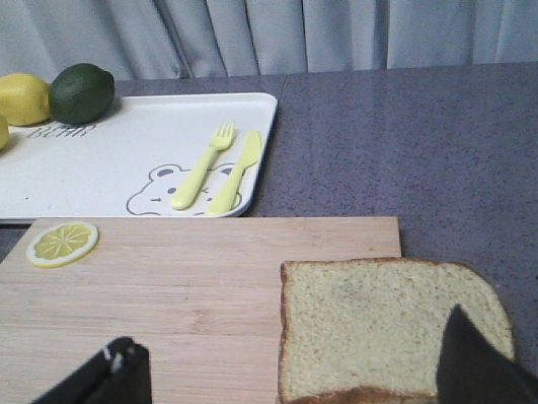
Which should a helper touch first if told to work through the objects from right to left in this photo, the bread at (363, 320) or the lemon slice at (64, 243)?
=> the bread
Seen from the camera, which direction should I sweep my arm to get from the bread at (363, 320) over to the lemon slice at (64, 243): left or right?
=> left
